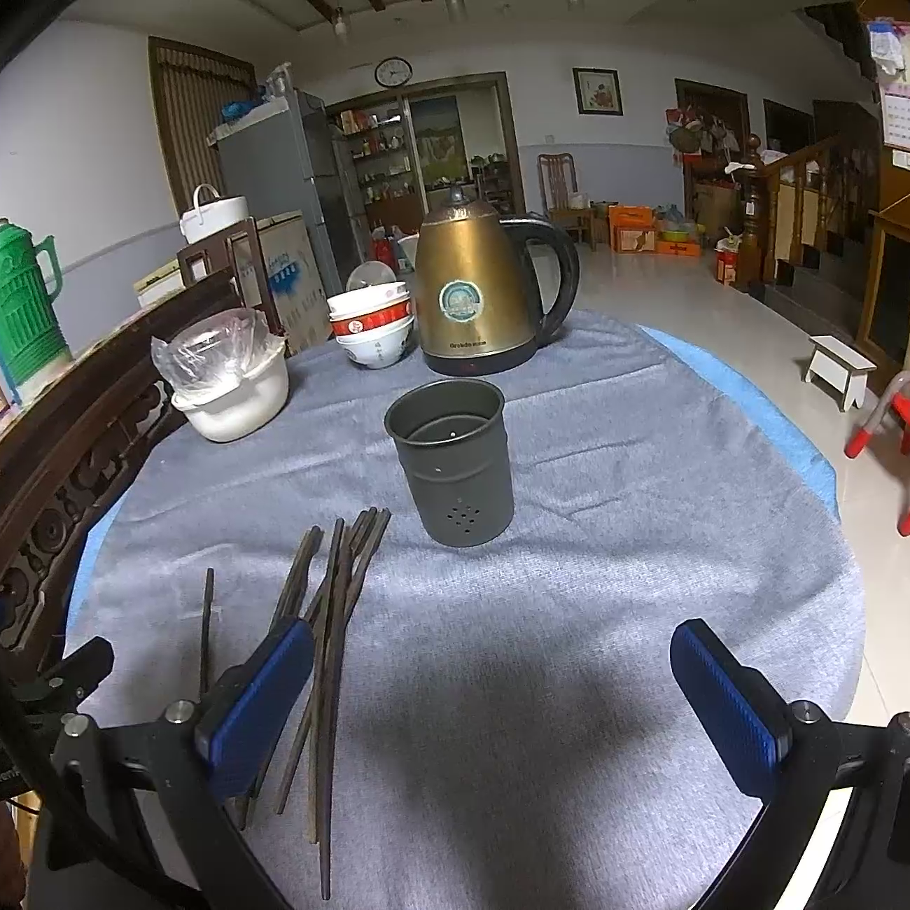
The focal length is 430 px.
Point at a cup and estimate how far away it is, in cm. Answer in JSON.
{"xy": [445, 444], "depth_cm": 25.7}
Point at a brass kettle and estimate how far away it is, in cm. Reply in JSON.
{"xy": [476, 295], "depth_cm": 45.9}
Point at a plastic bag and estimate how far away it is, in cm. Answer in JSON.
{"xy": [208, 358], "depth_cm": 42.7}
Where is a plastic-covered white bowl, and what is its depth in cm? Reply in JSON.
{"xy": [239, 412], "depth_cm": 47.9}
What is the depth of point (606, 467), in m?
0.367
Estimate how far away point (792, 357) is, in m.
1.702
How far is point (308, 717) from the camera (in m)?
0.231
